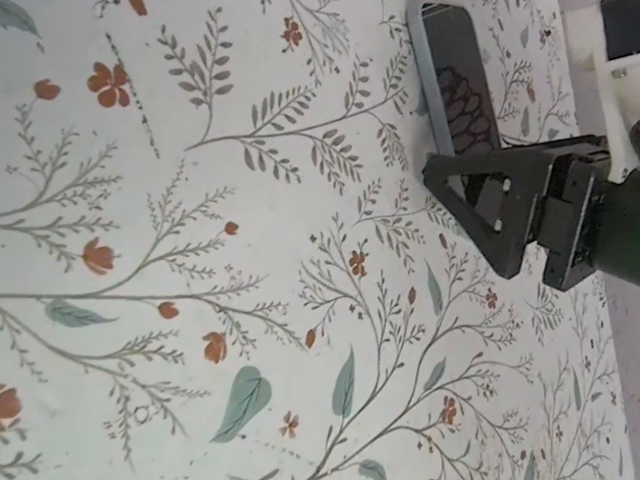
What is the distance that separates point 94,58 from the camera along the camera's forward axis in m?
0.25

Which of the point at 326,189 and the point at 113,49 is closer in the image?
the point at 113,49

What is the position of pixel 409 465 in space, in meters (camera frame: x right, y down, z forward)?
(0.048, 0.110, 0.331)

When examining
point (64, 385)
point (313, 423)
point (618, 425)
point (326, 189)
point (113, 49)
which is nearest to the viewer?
point (64, 385)

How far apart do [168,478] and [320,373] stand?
0.08 metres

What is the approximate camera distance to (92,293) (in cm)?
23.5

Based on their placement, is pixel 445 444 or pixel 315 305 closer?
pixel 315 305

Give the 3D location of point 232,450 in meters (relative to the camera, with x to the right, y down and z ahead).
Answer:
(-0.031, 0.077, 0.261)

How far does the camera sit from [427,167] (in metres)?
0.36

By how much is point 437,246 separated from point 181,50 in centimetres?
18.1

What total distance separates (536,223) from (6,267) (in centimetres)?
22.5

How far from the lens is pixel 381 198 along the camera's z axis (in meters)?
0.35

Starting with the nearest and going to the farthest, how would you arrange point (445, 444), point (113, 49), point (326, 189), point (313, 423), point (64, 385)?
point (64, 385)
point (113, 49)
point (313, 423)
point (326, 189)
point (445, 444)

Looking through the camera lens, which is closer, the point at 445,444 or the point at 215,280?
the point at 215,280

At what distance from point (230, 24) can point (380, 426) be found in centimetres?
19.2

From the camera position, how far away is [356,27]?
1.185 feet

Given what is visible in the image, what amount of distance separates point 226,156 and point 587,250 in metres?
0.18

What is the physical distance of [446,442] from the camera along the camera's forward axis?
1.170 feet

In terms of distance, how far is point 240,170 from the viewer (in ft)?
0.94

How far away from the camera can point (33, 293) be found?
0.22 metres

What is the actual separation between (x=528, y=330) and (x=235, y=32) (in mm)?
282

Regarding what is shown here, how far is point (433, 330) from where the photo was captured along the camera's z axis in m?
0.36

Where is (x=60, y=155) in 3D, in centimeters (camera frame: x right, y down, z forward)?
(-8.3, -2.7, 23.5)
